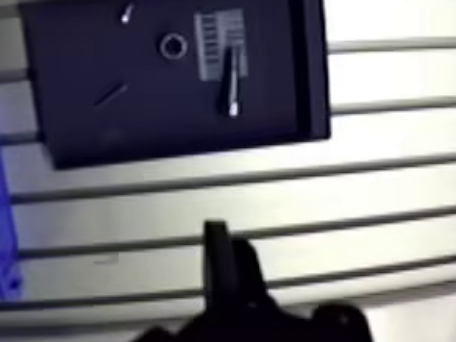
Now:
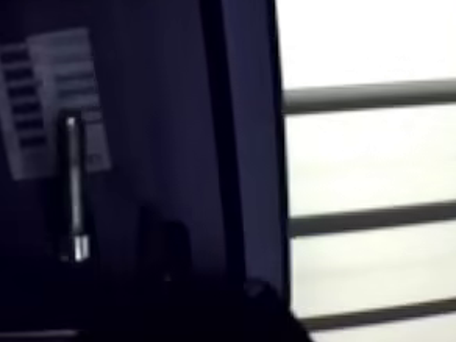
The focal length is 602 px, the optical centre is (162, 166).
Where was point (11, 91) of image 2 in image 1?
[205, 36]
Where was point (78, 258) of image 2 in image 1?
[232, 114]
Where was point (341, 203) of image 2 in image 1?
[350, 99]
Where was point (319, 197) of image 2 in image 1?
[340, 95]
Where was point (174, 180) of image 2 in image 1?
[276, 81]
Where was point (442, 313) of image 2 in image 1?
[407, 169]
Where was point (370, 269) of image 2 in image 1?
[367, 137]
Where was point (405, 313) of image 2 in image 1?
[387, 168]
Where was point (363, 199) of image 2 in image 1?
[360, 97]
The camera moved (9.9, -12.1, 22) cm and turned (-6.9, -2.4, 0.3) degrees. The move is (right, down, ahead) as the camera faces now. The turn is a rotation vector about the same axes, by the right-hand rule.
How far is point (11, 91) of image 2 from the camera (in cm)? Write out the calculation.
Same point in image 1: (205, 36)
Lens distortion: small
Corrected for the turn = (205, 36) rotated by (6.9, 2.4, -0.3) degrees = (231, -43)
Disparity in x = 231 - 11 = 220 px
Pixels from centre = 231 - 162 = 69 px
Depth = (focal length × move right - pixels from centre × move ahead) / disparity = (602 × 9.9 - 69 × 22) / 220 = (5959.8 - 1518) / 220 = 4441.8 / 220 = 20.2 cm
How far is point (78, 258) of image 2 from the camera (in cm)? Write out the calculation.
Same point in image 1: (232, 114)
Lens distortion: small
Corrected for the turn = (232, 114) rotated by (6.9, 2.4, -0.3) degrees = (259, 39)
Disparity in y = 39 - 258 = -219 px
Pixels from centre = 39 - 166 = -127 px
Depth = (focal length × move down - pixels from centre × move ahead) / disparity = (602 × (-12.1) - (-127) × 22) / (-219) = (-7284.2 - (-2794)) / (-219) = -4490.2 / (-219) = 20.5 cm
